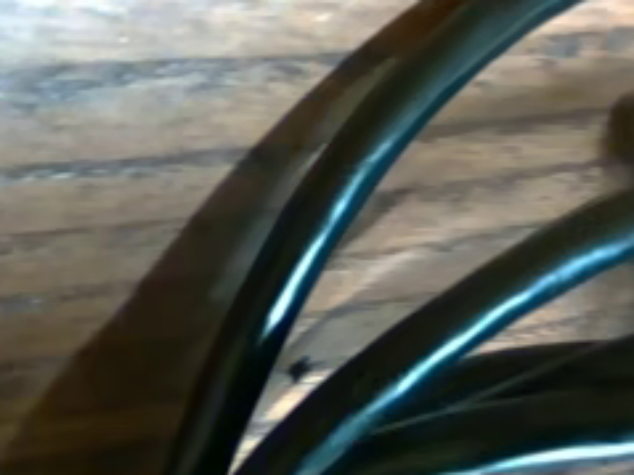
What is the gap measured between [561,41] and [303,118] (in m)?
0.03

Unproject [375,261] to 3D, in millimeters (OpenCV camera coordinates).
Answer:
(5, 2, 82)

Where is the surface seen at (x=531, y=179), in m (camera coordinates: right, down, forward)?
(0.020, -0.005, 0.088)

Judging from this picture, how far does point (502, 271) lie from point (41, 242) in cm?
3.7

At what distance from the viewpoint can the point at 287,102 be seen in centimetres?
6.8

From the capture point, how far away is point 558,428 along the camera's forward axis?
73mm

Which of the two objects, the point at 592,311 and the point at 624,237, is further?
the point at 592,311

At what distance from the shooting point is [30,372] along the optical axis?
6.8 cm

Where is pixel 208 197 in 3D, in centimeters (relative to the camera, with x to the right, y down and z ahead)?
(-0.9, -0.3, 6.9)

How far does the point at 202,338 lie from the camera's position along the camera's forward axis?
76mm

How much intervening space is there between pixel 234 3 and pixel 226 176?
0.044 feet

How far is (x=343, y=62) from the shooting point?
0.07 meters

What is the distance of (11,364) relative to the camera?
2.63 inches

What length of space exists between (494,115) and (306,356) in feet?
0.09

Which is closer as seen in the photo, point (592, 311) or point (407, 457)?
point (407, 457)

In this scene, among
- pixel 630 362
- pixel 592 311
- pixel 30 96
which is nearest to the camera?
pixel 30 96

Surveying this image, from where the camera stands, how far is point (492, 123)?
3.18 inches

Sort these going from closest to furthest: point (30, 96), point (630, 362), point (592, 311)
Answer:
point (30, 96) < point (630, 362) < point (592, 311)

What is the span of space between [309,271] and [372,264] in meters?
0.01

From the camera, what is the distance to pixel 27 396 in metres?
0.07

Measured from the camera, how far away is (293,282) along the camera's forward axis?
0.234 ft

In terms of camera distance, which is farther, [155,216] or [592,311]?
[592,311]
